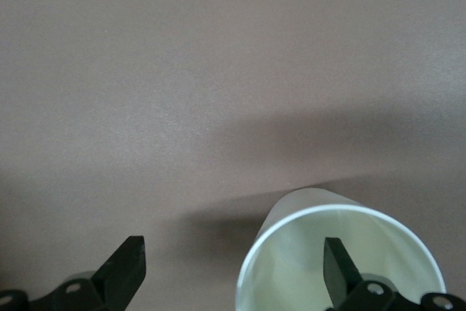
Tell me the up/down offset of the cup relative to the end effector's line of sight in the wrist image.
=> Approximately 26 millimetres down.
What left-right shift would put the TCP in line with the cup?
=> Maybe 26 millimetres right.
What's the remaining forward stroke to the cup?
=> 10 millimetres in the pointing direction.
